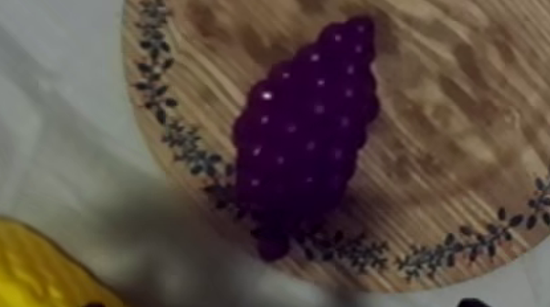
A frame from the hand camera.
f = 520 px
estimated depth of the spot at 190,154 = 0.317 m
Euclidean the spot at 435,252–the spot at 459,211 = 0.029 m
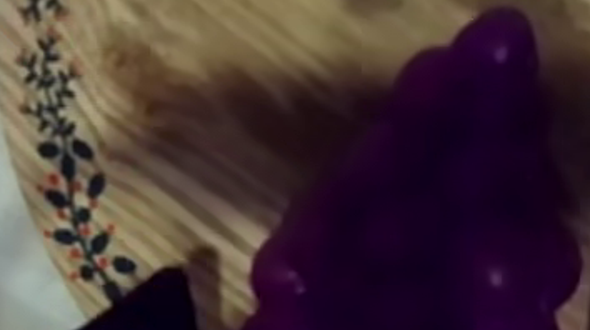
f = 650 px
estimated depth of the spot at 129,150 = 0.184 m
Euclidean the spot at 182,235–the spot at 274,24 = 0.066 m
